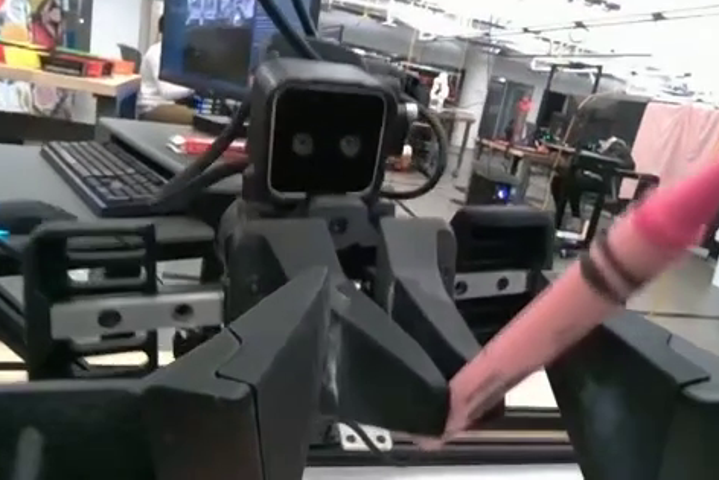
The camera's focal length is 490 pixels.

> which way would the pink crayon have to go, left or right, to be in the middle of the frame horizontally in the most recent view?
left
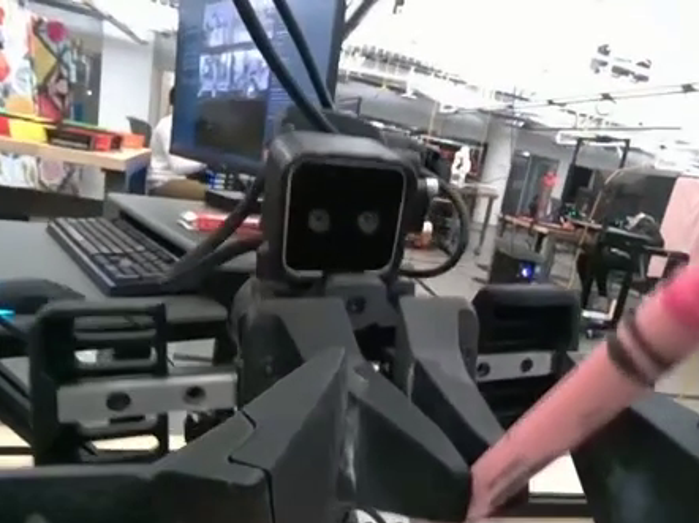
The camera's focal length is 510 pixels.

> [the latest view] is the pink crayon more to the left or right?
right
